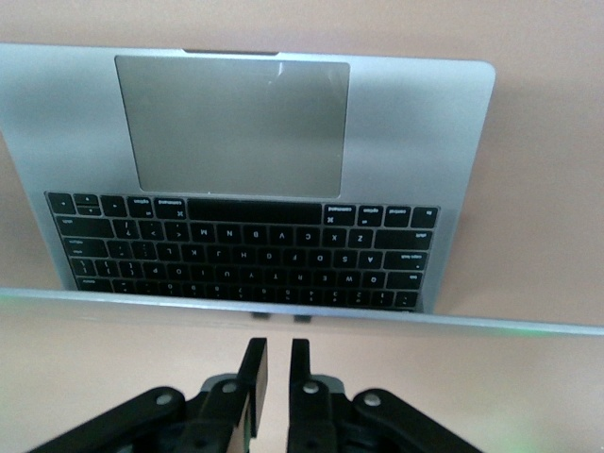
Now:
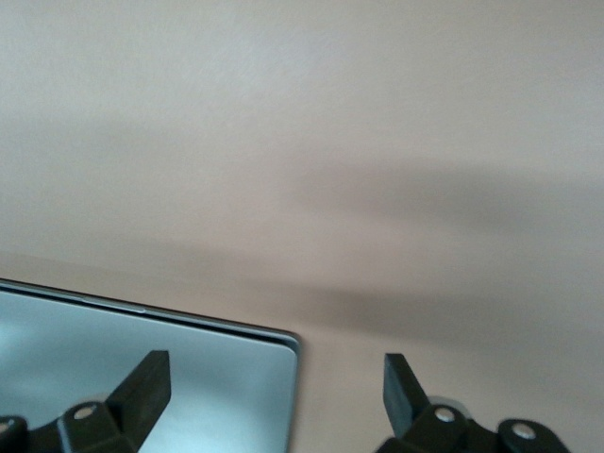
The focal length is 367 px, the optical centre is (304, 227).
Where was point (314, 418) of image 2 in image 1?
[490, 184]
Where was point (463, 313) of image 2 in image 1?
out of view
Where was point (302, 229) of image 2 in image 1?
out of view
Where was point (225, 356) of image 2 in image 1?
[392, 106]
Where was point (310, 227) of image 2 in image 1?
out of view
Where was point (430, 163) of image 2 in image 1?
out of view
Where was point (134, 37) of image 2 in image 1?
out of view
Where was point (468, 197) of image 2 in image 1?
out of view
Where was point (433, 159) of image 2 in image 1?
out of view
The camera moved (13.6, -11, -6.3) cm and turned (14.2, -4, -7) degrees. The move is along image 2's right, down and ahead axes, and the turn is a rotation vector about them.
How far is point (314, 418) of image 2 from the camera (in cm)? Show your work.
Match in image 1: (490, 184)
Lens distortion: small
With the camera's turn undone = (490, 184) rotated by (-14.2, 4, 7) degrees = (524, 301)
Shift in x = 524 - 314 = 210 px
Pixels from centre = 524 - 304 = 220 px
Depth = (focal length * move right - pixels from centre * move ahead) / shift = (367 * 13.6 - 220 * (-6.3)) / 210 = (4991.2 - (-1386)) / 210 = 6377.2 / 210 = 30.4 cm
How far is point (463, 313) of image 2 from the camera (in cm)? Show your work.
Match in image 1: out of view, so can't triangulate
Depth by eye: about 26.1 cm
